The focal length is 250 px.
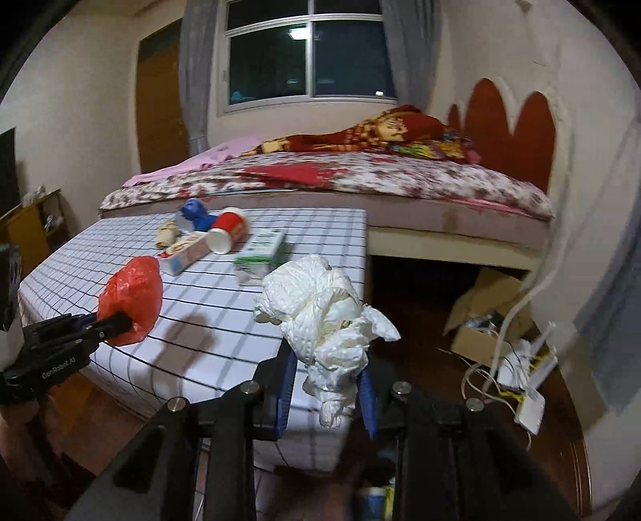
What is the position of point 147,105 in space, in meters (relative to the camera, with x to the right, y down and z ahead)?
(-1.914, -1.864, 1.664)

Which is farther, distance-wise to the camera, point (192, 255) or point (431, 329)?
point (431, 329)

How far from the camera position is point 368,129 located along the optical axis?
140.0 centimetres

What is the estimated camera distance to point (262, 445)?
0.256 metres

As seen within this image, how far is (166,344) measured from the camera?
24.3 cm

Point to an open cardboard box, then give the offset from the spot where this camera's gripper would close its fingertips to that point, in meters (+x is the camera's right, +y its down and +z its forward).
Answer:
[481, 321], offset (0.597, 0.133, 0.650)

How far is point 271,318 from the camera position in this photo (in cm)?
12.3

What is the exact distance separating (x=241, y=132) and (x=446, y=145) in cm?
172.7

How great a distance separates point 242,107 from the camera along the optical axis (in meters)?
1.783

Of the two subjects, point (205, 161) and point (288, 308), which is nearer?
point (288, 308)

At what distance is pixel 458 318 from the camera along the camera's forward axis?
30.03 inches

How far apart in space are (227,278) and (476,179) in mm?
744

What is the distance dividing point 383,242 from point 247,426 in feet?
2.351

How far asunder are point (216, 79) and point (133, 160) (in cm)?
139.2

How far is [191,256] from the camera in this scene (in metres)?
0.400

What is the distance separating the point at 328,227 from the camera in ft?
1.668

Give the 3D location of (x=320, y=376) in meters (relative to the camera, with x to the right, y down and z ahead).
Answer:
(-0.001, 0.046, 0.108)

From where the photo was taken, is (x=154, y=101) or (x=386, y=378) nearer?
(x=386, y=378)

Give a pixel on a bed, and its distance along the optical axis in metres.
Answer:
(401, 180), 0.635 metres
